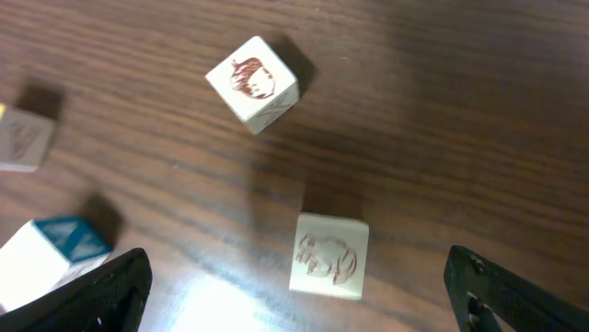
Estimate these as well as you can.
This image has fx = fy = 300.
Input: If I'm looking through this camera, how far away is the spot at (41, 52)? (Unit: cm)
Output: 18
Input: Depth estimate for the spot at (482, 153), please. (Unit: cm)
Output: 15
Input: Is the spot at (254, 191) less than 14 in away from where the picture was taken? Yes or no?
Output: yes
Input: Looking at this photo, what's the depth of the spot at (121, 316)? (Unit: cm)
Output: 8
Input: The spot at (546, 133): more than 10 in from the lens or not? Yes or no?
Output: no
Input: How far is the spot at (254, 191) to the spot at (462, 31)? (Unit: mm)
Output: 142
